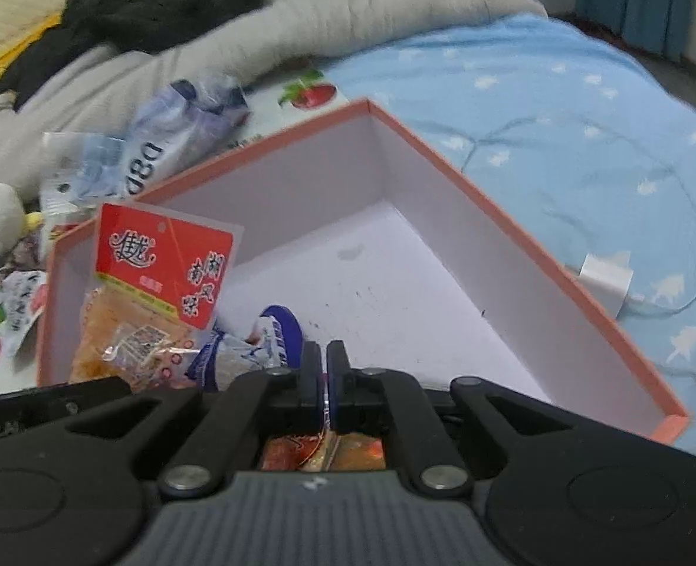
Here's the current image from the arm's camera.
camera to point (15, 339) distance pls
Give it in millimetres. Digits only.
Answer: 389
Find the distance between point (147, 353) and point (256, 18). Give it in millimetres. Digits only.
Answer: 657
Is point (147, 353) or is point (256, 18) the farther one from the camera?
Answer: point (256, 18)
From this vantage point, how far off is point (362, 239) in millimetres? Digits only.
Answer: 413
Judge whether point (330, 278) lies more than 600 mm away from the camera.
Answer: No
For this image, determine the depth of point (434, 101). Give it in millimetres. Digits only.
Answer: 539
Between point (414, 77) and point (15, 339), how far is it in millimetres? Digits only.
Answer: 633
